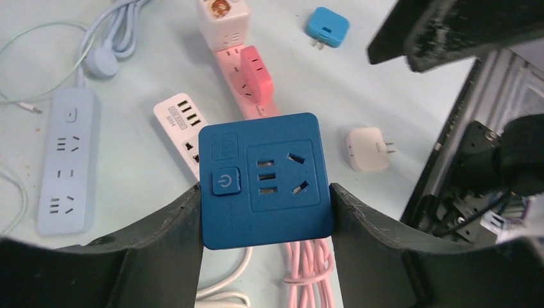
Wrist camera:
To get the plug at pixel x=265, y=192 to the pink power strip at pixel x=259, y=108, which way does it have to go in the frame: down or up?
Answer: up
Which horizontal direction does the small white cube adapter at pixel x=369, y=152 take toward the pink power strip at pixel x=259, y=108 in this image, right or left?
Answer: left
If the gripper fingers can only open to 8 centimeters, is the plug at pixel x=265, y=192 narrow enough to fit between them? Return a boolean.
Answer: true
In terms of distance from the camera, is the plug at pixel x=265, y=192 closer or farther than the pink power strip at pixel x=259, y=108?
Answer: closer
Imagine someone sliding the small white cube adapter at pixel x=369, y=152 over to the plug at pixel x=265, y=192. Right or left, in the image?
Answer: left
